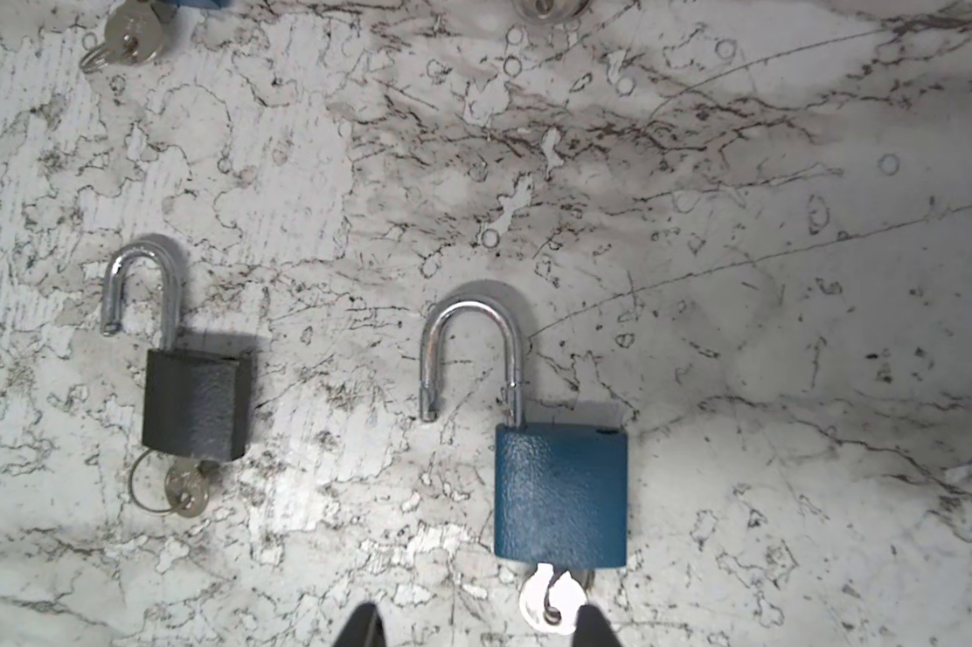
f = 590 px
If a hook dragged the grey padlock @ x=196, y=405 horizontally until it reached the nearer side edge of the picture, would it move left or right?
left
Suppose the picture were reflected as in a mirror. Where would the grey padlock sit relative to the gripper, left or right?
right
